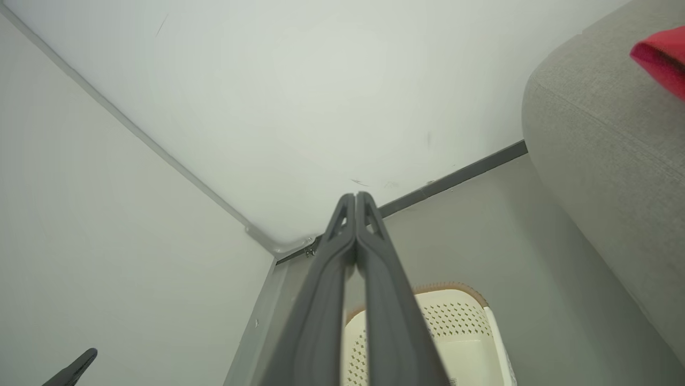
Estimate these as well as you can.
The surface at x=158, y=358 is at a depth of 69 cm.
Seen from the camera, the surface at x=246, y=205 lies at a depth of 109 cm.
The distance from the camera to the surface at x=97, y=43 is 71 cm.
The distance from the camera to the surface at x=127, y=318 is 67 cm.
The surface at x=158, y=358 and the surface at x=246, y=205 are 59 cm apart.
Between the surface at x=97, y=43 and the surface at x=336, y=67, the distance is 69 cm.
The camera sees the surface at x=377, y=104 at a depth of 75 cm.
